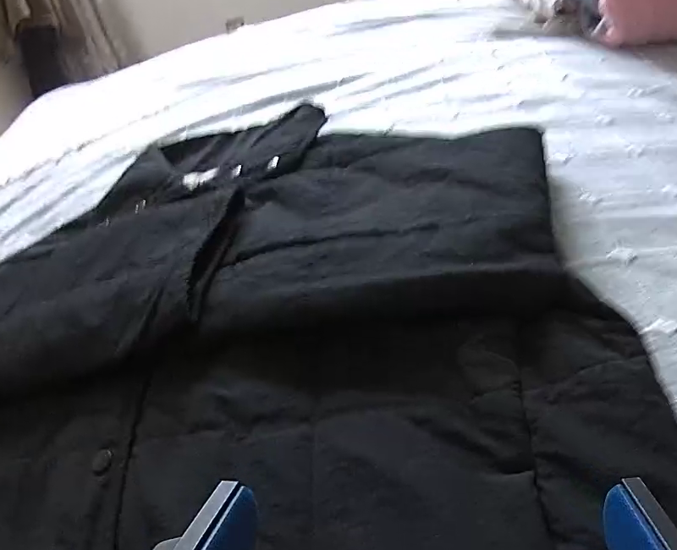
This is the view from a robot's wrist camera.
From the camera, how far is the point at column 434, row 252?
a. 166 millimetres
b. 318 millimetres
b
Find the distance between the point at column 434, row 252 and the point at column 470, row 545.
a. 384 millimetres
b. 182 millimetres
b
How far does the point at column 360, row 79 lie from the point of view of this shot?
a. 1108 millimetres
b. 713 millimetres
b
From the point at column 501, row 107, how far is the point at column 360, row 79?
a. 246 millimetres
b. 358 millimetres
a
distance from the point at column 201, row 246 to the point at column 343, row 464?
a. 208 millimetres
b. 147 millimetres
a
